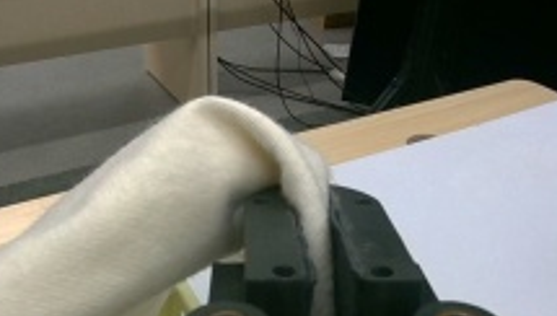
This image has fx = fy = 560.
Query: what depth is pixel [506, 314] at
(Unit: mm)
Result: 371 millimeters
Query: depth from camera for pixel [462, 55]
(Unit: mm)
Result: 1538 millimeters
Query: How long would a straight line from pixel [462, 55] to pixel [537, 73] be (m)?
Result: 0.220 meters
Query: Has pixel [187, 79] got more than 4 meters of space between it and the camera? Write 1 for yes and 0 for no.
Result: 0
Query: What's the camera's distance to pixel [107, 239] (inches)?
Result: 4.2 inches
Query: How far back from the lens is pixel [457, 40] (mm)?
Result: 1545 millimeters
